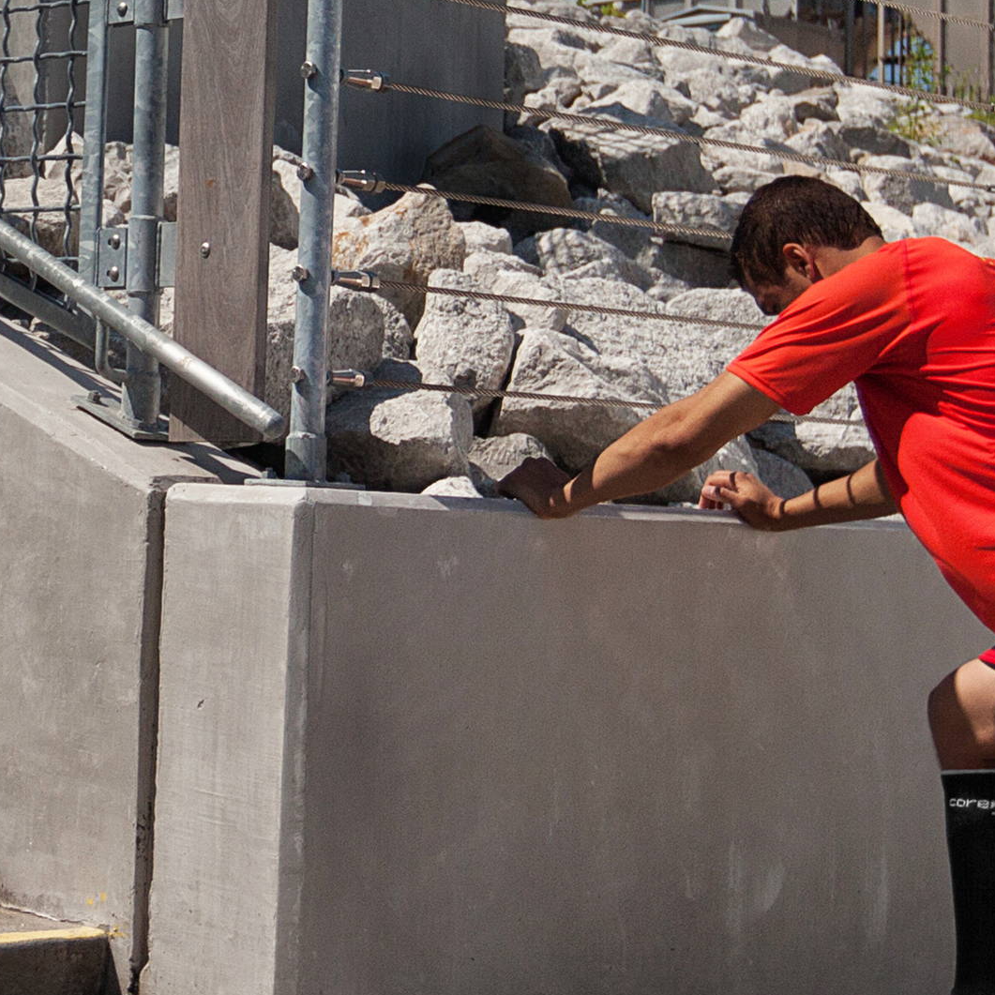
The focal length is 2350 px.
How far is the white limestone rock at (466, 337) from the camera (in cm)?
568.8
